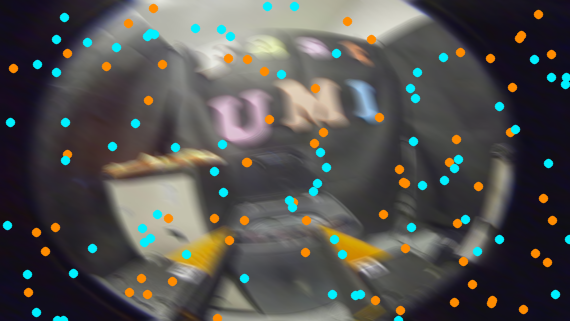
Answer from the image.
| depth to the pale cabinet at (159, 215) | 32.4 centimeters |
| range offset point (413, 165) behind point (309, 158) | 23.5 centimeters |
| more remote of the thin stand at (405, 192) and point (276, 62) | the thin stand at (405, 192) |
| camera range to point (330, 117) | 84.9 centimeters |
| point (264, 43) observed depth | 79.6 centimeters |
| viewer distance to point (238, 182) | 63.7 centimeters |
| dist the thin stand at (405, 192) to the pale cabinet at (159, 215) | 140.5 centimeters |
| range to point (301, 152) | 64.4 centimeters |
